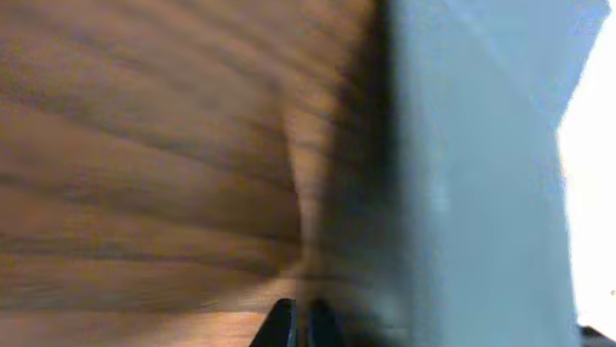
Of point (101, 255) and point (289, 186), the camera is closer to point (101, 255).
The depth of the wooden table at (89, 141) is 0.07 meters.
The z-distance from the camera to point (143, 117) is 0.07 meters.
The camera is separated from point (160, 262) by 0.08 meters.
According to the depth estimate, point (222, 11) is 0.07 meters from the camera.
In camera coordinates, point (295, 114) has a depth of 0.10 meters.
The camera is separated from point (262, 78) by 0.09 meters.
